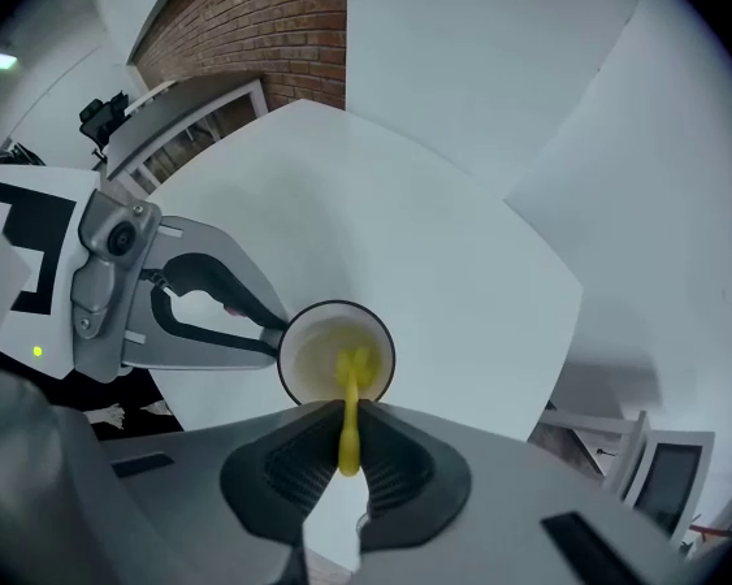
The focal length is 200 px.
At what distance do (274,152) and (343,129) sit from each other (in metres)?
0.15

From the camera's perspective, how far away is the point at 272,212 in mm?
262

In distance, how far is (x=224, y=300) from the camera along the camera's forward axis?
13.3cm

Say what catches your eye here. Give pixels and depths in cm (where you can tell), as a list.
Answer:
- yellow brush (351,367)
- cup (310,362): 13.4 cm

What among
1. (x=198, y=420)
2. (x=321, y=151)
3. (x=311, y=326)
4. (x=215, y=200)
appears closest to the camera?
(x=311, y=326)

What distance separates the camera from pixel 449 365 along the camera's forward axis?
21.3 cm

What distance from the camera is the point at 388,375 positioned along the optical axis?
134 mm

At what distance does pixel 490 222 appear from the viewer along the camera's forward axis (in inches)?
11.26

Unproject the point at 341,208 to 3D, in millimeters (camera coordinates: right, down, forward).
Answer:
(-35, -121, 271)

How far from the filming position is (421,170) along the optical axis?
311 millimetres

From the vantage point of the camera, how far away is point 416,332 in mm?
224

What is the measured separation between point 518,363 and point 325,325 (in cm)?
25.4

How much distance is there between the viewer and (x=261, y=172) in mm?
289

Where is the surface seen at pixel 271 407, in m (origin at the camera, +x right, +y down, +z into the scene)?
(-0.104, 0.127, 0.183)

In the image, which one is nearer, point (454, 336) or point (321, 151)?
point (454, 336)

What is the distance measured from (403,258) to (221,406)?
292 millimetres

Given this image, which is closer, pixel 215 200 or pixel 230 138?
pixel 215 200

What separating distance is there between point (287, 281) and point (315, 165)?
21.4 centimetres
